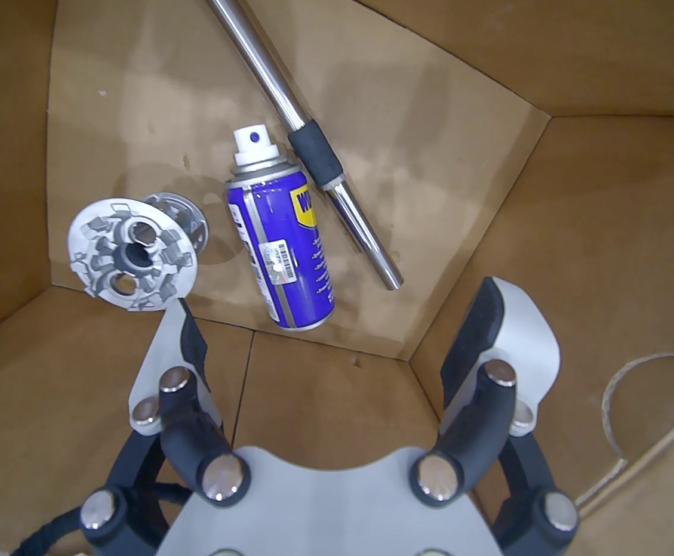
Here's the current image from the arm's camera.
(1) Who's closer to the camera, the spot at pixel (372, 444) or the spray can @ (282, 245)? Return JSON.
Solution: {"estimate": "spray can @ (282, 245)"}
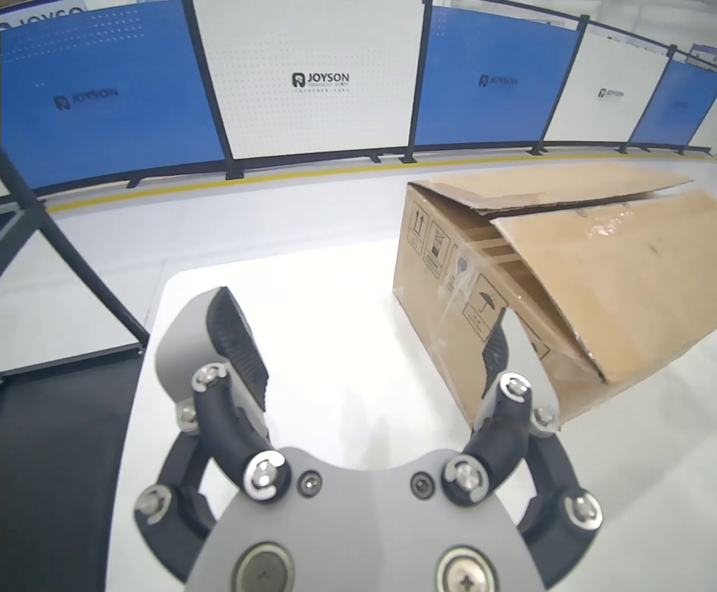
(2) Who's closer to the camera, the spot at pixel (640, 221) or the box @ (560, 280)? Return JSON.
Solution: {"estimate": "box @ (560, 280)"}
